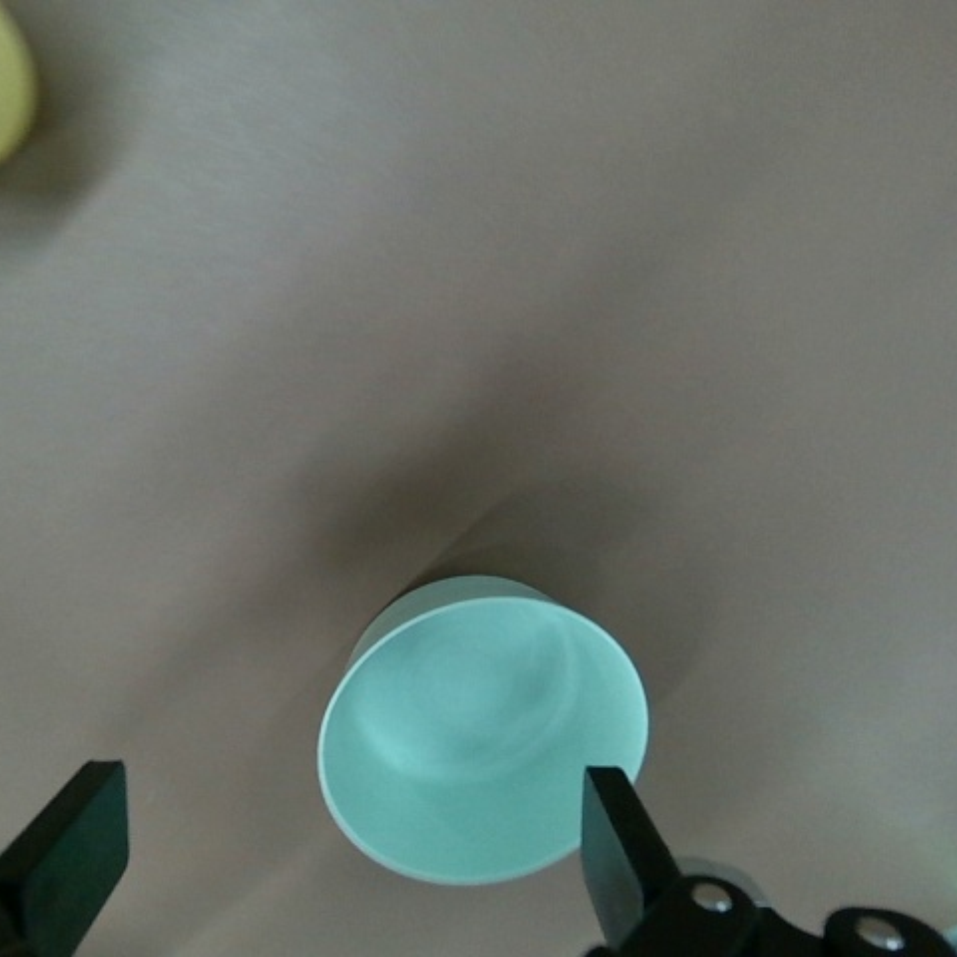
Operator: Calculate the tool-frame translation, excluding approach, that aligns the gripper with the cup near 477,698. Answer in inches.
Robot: It's 1.6 inches to the right and 1.6 inches down in the gripper's frame.
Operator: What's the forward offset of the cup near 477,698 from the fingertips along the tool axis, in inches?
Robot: I'd say 6.1 inches.
